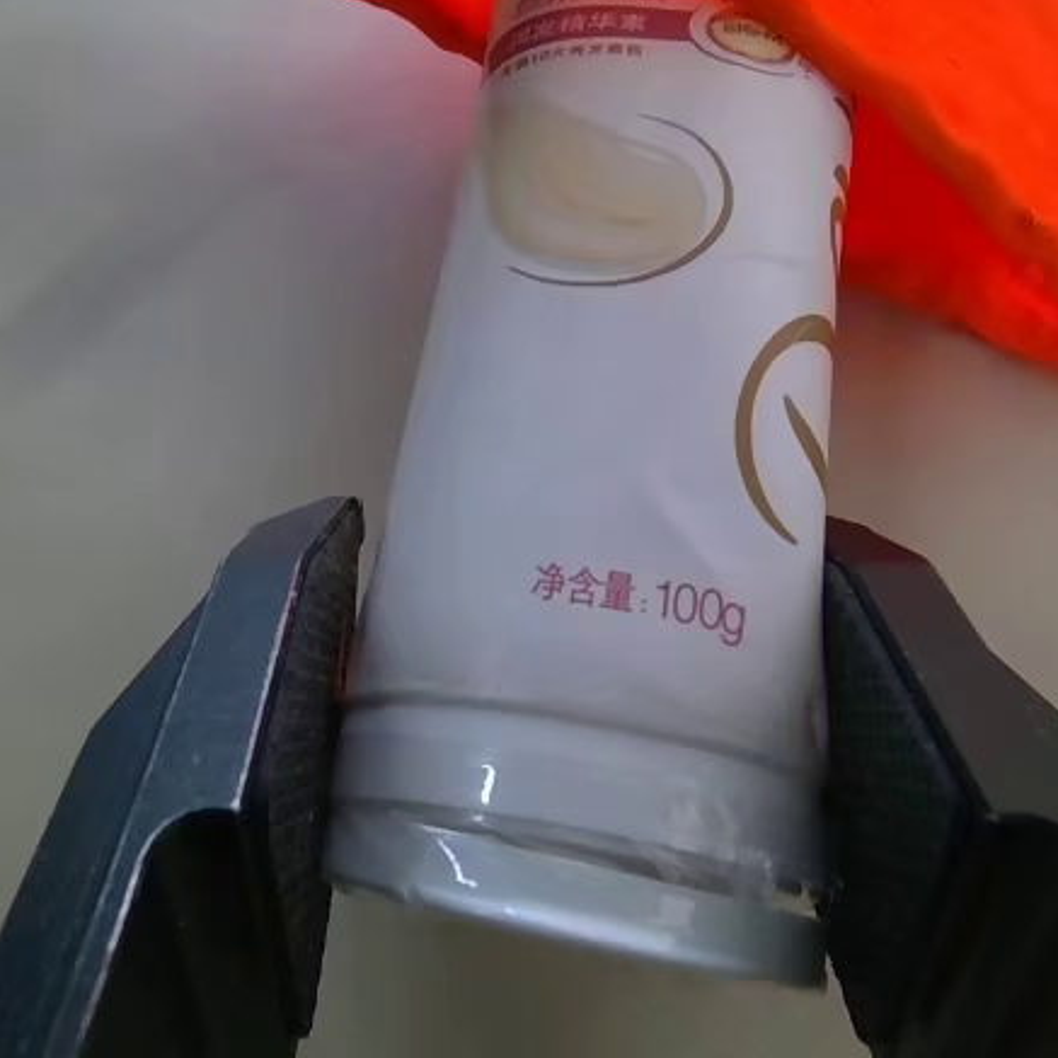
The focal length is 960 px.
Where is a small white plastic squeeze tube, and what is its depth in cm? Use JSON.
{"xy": [584, 749], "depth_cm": 6.9}
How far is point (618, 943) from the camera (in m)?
0.064
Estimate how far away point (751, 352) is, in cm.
8.5
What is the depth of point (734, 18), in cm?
9.9
